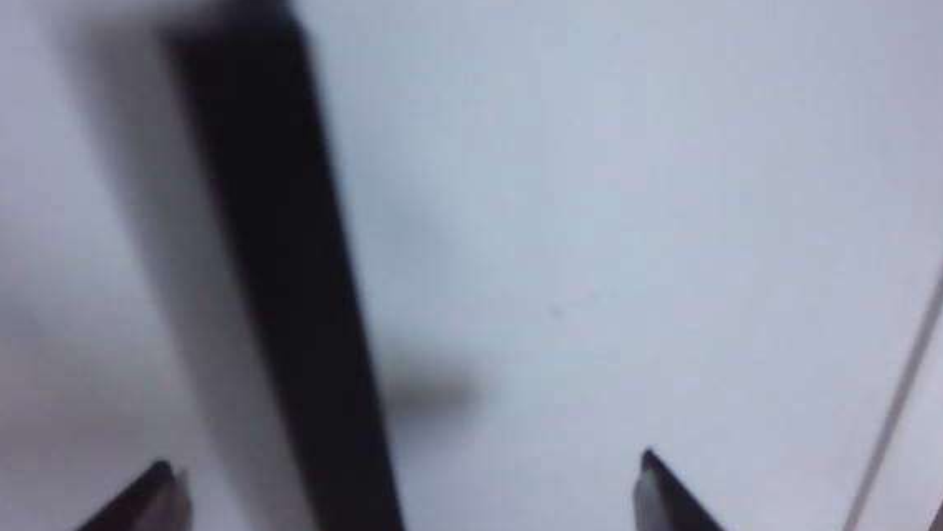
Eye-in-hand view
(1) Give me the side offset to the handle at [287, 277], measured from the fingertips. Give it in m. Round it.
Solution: left: 0.02
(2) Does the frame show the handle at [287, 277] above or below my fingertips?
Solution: Above
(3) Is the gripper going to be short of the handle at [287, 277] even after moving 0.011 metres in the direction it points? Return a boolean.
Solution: True
